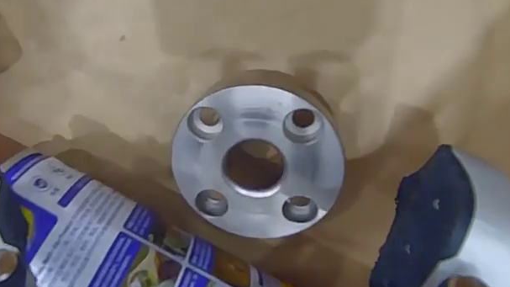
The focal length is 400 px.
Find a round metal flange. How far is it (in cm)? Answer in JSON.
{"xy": [257, 158], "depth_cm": 14.4}
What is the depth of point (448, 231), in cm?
7.8
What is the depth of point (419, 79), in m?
0.125
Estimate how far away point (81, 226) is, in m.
0.132
